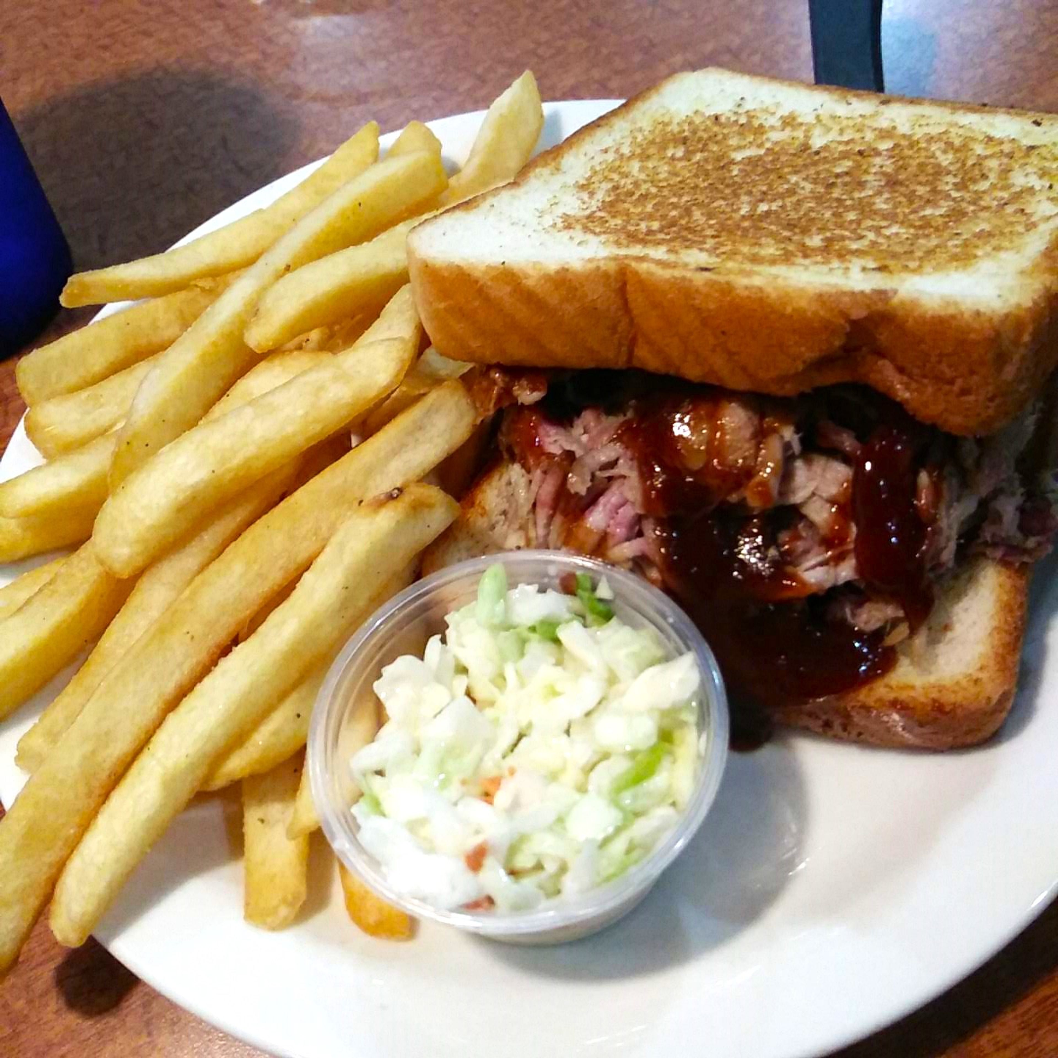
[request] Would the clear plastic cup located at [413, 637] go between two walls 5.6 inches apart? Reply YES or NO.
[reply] YES.
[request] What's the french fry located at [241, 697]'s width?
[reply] 0.4 inches.
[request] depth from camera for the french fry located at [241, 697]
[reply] 9.7 inches.
